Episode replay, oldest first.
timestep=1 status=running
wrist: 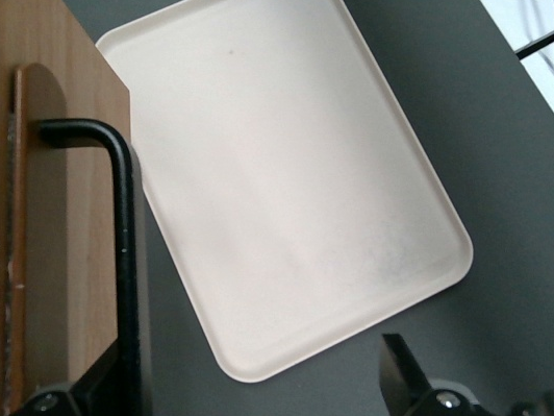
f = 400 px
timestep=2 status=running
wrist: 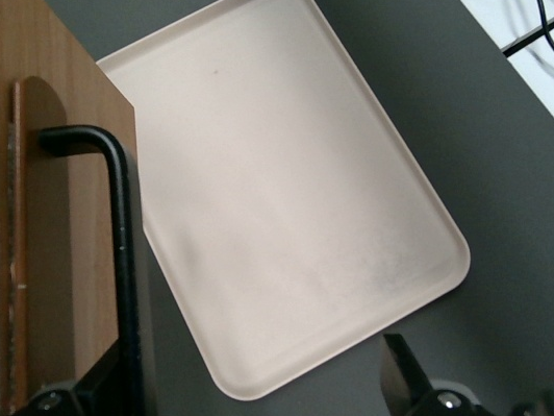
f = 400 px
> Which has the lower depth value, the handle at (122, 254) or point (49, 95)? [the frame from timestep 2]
handle at (122, 254)
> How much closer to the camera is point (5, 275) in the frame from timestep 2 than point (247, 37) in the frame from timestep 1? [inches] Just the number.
11.7
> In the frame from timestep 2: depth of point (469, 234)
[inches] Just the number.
15.5
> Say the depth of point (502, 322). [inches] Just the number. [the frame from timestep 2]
14.8
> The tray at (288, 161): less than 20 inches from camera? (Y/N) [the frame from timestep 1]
Y
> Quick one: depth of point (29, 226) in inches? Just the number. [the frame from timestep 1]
5.5
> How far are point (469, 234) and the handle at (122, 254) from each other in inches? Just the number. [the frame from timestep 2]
14.0
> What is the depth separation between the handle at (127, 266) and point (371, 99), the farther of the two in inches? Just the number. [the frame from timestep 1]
11.3
